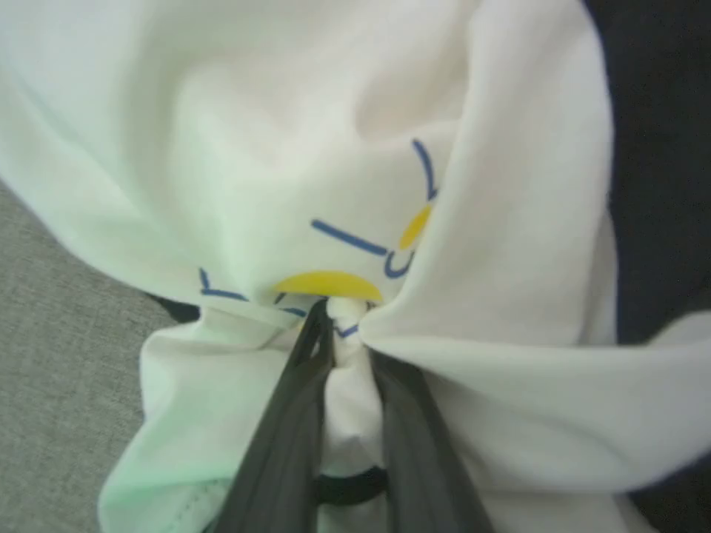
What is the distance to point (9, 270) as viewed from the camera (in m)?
0.152

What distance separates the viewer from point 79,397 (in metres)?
0.132

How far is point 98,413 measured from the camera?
12.9 centimetres

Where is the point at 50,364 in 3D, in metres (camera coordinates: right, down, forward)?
(-0.114, 0.037, 0.137)

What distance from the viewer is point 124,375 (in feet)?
0.428

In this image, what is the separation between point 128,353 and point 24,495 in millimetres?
62

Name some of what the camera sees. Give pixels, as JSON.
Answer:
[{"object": "garment", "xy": [307, 147]}]

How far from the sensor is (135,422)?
0.413 feet

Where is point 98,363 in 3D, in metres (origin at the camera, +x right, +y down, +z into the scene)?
(-0.093, 0.035, 0.133)

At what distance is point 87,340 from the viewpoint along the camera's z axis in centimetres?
13.6

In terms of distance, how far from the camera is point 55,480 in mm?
126

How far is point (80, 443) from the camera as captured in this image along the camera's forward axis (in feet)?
0.418
